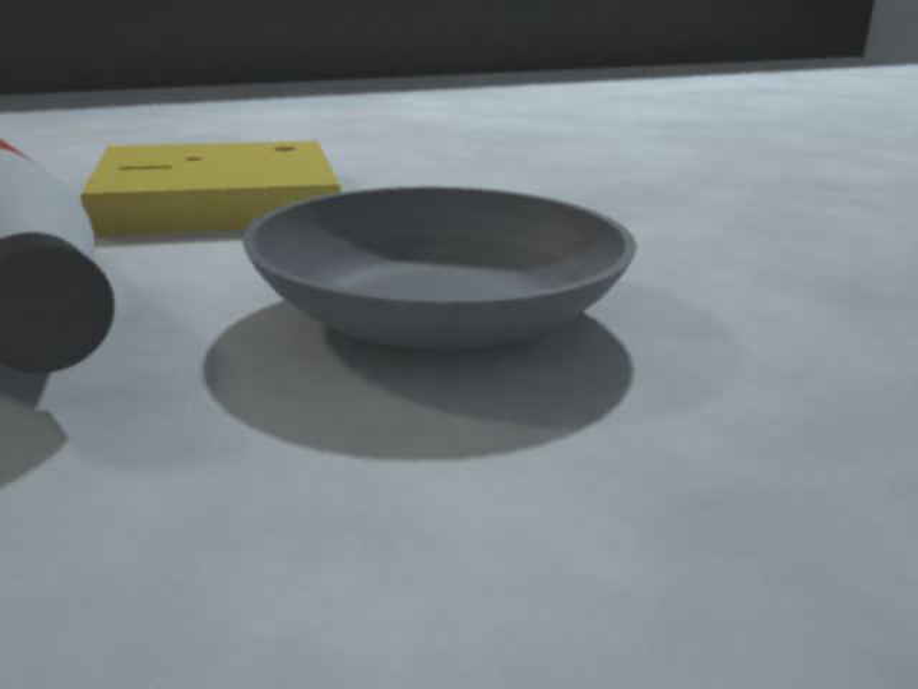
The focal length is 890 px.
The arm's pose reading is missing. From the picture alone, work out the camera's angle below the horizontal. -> around 24 deg
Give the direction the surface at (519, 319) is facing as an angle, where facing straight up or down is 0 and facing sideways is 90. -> around 56 deg
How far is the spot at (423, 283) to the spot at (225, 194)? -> around 10.4 cm
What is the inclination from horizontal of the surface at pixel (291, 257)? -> around 46 deg
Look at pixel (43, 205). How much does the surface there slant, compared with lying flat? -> around 38 deg
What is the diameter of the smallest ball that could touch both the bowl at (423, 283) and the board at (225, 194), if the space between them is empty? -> around 4.7 cm
